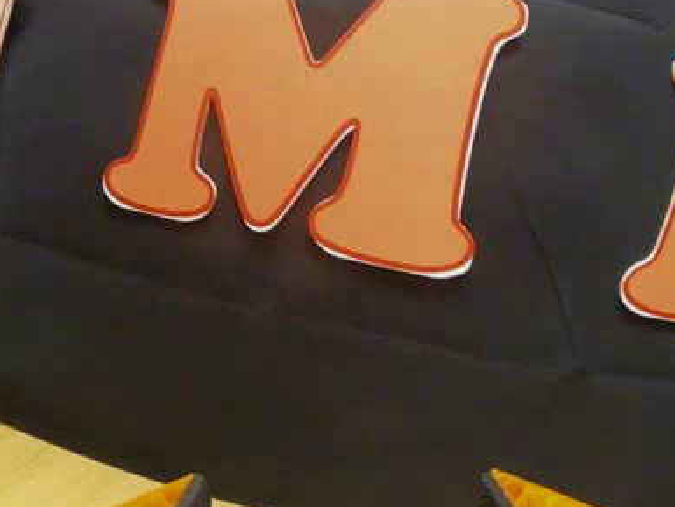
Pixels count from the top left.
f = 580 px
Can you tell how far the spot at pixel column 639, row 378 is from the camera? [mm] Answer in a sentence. Measured from the camera, the spot at pixel column 639, row 378 is 501 millimeters away.
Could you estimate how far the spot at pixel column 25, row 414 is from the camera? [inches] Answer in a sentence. The distance between the lens and the spot at pixel column 25, row 414 is 24.4 inches.
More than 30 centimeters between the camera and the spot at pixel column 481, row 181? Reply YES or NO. YES
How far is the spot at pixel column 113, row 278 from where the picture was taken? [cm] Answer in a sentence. From where the picture was taken, the spot at pixel column 113, row 278 is about 54.9 centimeters away.
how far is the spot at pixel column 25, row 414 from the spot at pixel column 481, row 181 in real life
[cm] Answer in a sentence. A straight line from the spot at pixel column 481, row 181 to the spot at pixel column 25, row 414 would be 62.6 centimeters long.
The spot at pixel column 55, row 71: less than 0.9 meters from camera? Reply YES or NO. YES
